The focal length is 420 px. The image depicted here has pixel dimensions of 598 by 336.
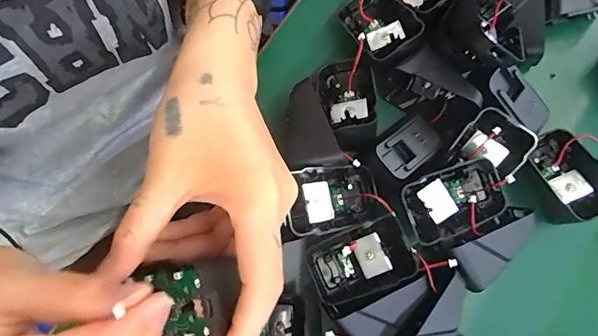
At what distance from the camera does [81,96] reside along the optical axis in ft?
0.935

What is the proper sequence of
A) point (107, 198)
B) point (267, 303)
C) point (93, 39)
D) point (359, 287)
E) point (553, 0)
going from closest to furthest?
point (267, 303), point (93, 39), point (359, 287), point (553, 0), point (107, 198)

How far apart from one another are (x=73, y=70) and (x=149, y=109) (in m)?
0.076

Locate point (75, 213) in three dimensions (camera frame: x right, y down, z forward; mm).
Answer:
(-200, 40, 376)

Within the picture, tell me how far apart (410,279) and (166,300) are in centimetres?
16.5

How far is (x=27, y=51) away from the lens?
0.730 ft

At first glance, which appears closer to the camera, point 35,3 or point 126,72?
point 35,3

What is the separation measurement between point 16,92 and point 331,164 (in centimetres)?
19.7

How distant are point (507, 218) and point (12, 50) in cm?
33.4

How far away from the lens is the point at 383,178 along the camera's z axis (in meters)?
0.298

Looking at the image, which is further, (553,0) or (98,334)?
(553,0)

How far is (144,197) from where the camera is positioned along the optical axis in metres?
0.200

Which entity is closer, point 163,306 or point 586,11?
point 163,306

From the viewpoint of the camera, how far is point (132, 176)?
37.1 centimetres

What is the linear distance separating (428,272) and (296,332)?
3.69 inches

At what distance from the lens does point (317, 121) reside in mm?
294

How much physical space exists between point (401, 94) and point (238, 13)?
0.156m

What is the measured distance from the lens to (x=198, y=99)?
209 mm

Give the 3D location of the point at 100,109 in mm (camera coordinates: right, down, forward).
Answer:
(-154, -46, 327)

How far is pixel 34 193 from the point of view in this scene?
0.356 metres

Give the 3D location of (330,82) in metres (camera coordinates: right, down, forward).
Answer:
(0.024, -0.068, 0.334)

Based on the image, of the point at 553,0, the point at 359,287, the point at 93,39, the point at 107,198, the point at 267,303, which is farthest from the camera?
the point at 107,198

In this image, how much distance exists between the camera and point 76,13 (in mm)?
220
